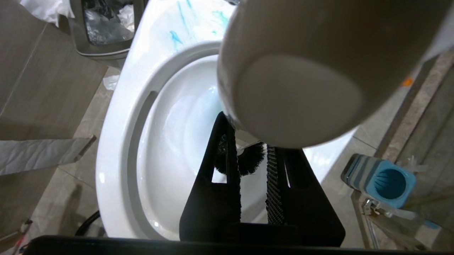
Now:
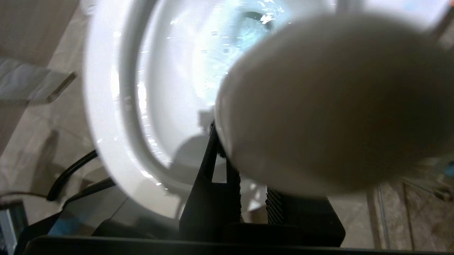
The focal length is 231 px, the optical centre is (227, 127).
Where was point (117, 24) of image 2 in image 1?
[119, 134]
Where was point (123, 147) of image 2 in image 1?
[122, 223]
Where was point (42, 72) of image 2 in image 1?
[69, 142]
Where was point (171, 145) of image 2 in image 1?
[164, 214]
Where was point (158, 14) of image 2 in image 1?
[151, 115]
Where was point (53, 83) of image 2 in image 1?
[79, 148]
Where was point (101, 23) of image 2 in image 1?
[107, 133]
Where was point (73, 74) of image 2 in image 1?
[95, 137]
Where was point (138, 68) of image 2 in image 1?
[136, 157]
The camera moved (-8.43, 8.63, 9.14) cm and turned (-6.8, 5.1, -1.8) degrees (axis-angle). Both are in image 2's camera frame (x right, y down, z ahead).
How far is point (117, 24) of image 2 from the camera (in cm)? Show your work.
In image 1: (119, 134)
Lens distortion: small
With the camera's turn undone = (119, 134) rotated by (6.8, -5.1, 1.8) degrees = (92, 102)
Parallax in y = 102 − 24 = 78 px
Pixels from centre = 102 − 127 = -25 px
Depth = (focal length × move down − pixels from centre × move ahead) ÷ parallax = (231 × 8.63 − (-25) × 9.14) ÷ 78 = (1993.53 − (-228.5)) ÷ 78 = 2222.03 ÷ 78 = 28.5 cm
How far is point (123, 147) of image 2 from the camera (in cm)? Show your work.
In image 1: (122, 223)
Lens distortion: small
With the camera's turn undone = (122, 223) rotated by (6.8, -5.1, 1.8) degrees = (98, 192)
Parallax in y = 192 − 147 = 45 px
Pixels from centre = 192 − 127 = 65 px
Depth = (focal length × move down − pixels from centre × move ahead) ÷ parallax = (231 × 8.63 − 65 × 9.14) ÷ 45 = (1993.53 − 594.1) ÷ 45 = 1399.43 ÷ 45 = 31.1 cm
